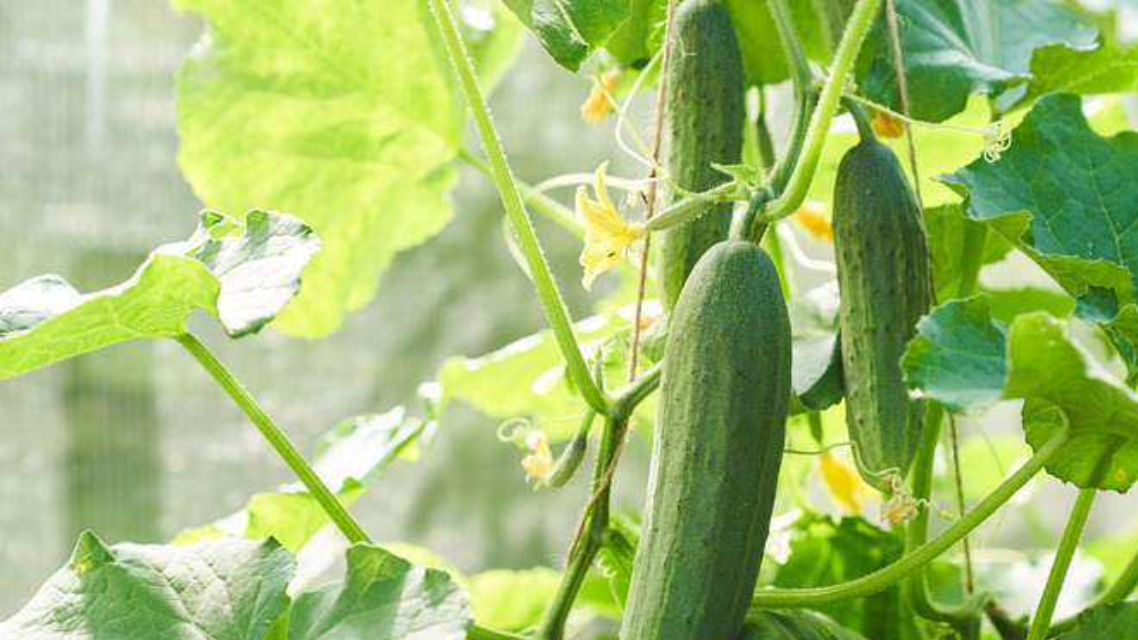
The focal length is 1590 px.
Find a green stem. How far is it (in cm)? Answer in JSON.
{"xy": [918, 554], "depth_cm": 56.9}
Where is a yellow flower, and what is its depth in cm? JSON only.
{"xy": [602, 228], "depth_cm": 59.0}
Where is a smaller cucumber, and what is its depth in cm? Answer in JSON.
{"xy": [880, 304], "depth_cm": 58.5}
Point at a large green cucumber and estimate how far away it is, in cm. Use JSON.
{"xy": [707, 483], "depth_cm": 54.2}
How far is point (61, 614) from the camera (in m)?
0.58
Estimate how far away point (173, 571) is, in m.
0.59
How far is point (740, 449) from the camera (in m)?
0.54
